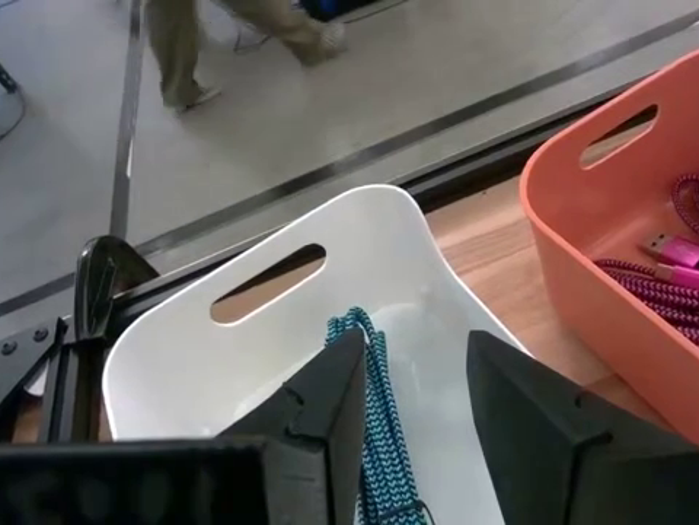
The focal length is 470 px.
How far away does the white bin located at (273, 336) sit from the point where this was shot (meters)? 0.22 m
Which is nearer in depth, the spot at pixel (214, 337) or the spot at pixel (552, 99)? the spot at pixel (214, 337)
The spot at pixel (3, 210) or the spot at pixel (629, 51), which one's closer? the spot at pixel (629, 51)
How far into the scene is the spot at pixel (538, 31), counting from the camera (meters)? 1.89 m
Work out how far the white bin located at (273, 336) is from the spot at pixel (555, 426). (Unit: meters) 0.17 m
